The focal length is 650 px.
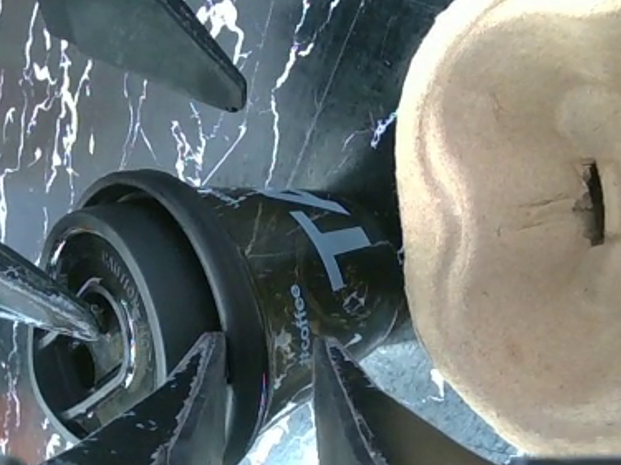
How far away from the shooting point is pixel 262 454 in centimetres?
29.7

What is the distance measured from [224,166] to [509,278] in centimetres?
16.2

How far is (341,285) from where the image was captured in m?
0.19

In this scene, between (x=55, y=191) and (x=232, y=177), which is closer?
(x=232, y=177)

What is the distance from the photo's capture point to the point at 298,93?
25.5 centimetres

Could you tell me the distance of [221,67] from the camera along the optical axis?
0.659 feet

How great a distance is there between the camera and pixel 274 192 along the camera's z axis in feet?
0.68

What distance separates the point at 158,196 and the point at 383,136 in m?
0.10

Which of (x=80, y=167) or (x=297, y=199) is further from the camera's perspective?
(x=80, y=167)

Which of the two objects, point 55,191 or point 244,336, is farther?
point 55,191

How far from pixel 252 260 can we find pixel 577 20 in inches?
3.51

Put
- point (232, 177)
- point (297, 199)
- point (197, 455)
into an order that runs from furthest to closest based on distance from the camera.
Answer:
1. point (232, 177)
2. point (297, 199)
3. point (197, 455)

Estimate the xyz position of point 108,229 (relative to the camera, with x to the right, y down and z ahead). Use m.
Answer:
(-0.050, -0.001, 0.157)

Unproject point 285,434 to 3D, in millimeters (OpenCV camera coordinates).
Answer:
(-11, 90, 285)

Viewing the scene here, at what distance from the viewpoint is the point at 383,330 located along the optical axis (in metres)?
0.22

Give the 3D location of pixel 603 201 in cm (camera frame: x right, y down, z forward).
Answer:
(7.4, -0.8, 16.7)

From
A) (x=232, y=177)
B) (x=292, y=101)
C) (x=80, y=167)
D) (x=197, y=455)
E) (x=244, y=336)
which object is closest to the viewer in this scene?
(x=197, y=455)

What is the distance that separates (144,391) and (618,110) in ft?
0.43

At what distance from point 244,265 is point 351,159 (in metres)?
0.10

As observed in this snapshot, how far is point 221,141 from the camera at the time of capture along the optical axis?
11.23 inches

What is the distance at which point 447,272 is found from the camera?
14.8 cm

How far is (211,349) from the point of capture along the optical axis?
12.9 cm

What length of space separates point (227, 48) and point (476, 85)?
15.3cm
